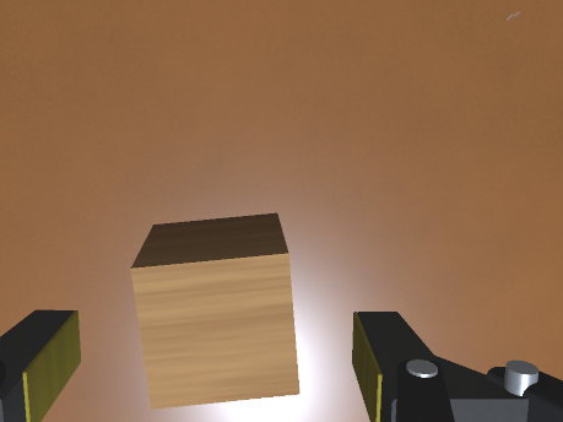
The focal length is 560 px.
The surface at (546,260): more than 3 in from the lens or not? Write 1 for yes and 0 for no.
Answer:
1
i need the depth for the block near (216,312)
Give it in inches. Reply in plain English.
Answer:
Along the camera's viewing axis, the block near (216,312) is 4.6 in out.
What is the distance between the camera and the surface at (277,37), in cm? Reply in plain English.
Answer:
Looking through the camera, the surface at (277,37) is about 13.6 cm away.
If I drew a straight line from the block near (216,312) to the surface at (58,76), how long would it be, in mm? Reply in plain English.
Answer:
The actual distance between the block near (216,312) and the surface at (58,76) is close to 70 mm.
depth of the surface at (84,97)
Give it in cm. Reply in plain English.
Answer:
Seen from the camera, the surface at (84,97) lies at a depth of 13.6 cm.
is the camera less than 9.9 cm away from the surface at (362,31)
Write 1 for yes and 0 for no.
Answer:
0
